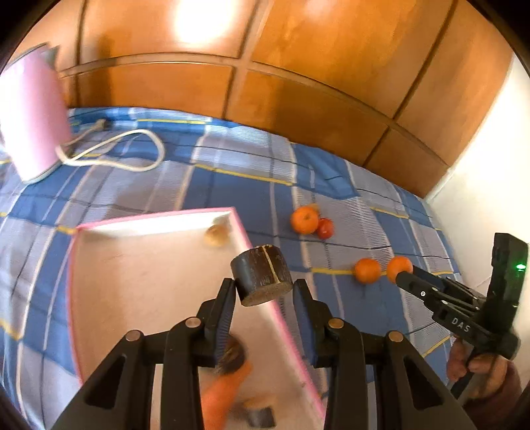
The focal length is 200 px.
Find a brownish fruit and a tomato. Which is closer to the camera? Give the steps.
Brownish fruit: at (215, 234), depth ~ 21.4 cm
Tomato: at (325, 228), depth ~ 27.5 cm
Compare the depths: 21.4 < 27.5
Closer to the camera: brownish fruit
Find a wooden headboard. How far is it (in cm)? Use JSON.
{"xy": [265, 82], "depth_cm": 32.1}
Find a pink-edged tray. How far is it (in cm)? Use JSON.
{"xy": [132, 281], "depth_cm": 16.8}
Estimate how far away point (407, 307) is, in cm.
25.3
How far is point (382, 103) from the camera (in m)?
0.344
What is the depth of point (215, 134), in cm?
37.2
